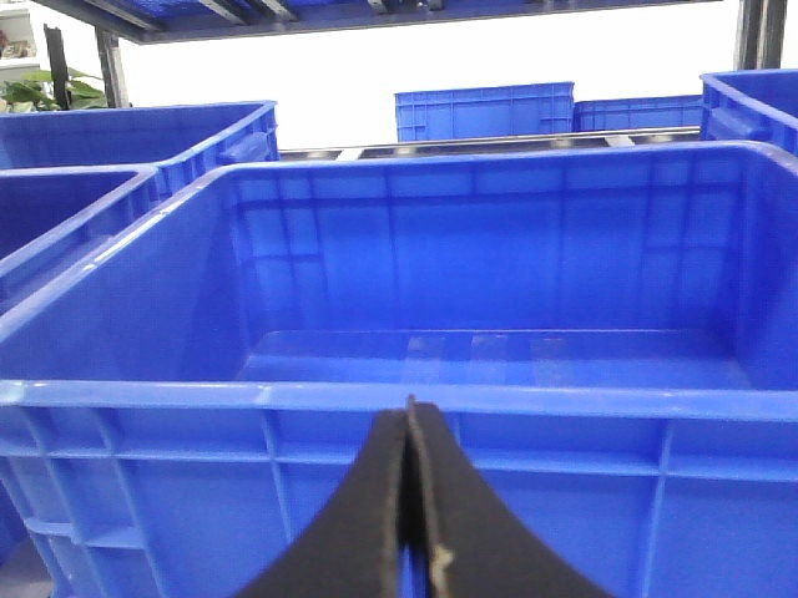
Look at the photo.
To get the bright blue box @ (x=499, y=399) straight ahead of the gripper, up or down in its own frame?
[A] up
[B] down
B
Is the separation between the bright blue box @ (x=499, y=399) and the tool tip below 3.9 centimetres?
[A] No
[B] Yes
A
